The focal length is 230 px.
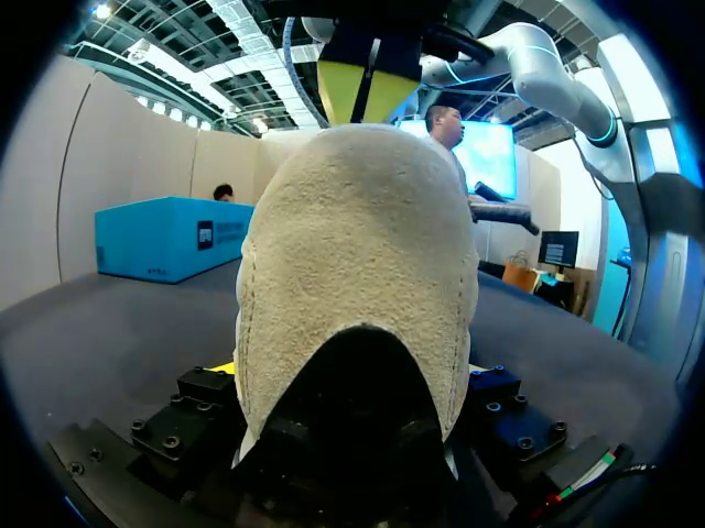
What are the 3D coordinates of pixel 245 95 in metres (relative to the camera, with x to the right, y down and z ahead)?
(-2.332, -3.843, 3.678)

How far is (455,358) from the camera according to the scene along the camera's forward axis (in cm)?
6.6

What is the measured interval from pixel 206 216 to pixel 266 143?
2.502m

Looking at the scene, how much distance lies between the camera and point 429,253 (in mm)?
67

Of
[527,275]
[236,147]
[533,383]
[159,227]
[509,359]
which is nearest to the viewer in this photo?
[533,383]

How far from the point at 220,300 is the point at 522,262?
6.510ft

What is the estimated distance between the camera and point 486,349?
17.9cm

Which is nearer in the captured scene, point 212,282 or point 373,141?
point 373,141

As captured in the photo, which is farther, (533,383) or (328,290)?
(533,383)

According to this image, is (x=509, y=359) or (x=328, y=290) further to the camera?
(x=509, y=359)

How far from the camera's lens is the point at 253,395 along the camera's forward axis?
61mm

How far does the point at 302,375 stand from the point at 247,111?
6006 mm

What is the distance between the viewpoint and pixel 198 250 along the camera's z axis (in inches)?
14.44

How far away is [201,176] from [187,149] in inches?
13.52

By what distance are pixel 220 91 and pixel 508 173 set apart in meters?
5.250

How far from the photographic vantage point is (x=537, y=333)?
0.645 ft

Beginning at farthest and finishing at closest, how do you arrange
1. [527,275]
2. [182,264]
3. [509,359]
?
[527,275], [182,264], [509,359]

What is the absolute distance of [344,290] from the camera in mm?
63

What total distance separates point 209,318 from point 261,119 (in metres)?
5.982

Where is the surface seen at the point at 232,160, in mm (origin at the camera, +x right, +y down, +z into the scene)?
(-1293, -1198, 2122)

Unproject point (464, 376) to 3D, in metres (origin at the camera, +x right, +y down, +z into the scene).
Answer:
(0.040, 0.038, 0.069)

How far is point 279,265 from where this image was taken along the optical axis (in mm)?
65

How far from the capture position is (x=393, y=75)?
0.069m
